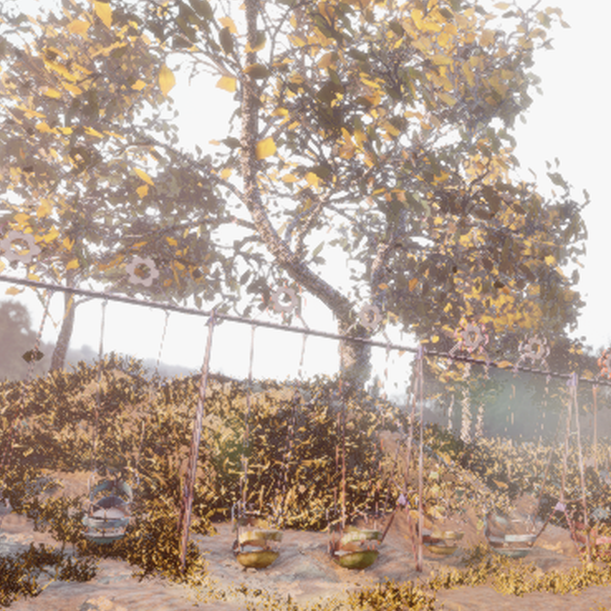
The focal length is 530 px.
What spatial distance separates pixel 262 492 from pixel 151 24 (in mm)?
17121

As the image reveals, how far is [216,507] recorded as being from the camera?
1771cm

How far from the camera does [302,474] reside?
19917 mm

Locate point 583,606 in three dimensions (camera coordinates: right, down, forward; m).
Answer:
(6.62, 7.21, 10.93)

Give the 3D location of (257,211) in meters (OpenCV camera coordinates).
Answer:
(-2.03, -4.24, 26.75)

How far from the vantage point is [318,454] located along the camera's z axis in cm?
2027

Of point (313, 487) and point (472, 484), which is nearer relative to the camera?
point (313, 487)

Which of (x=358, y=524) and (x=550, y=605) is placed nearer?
(x=550, y=605)

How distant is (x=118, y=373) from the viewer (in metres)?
29.6

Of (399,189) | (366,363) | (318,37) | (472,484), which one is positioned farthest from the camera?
(366,363)

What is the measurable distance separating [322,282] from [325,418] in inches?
292

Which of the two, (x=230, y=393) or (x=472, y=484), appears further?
(x=230, y=393)

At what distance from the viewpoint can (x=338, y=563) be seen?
1313 cm

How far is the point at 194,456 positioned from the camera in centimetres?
1271

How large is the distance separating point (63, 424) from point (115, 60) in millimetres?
32564

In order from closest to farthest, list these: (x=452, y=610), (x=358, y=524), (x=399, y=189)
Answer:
(x=452, y=610)
(x=358, y=524)
(x=399, y=189)

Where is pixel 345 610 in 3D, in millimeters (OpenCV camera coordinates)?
(793, 6216, 10043)

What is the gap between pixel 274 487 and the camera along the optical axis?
1961cm

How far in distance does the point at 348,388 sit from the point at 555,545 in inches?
555

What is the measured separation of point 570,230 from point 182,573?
76.2 feet

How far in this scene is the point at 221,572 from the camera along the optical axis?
472 inches

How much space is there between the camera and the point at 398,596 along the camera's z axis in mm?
10978

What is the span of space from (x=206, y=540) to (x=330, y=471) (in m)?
6.12
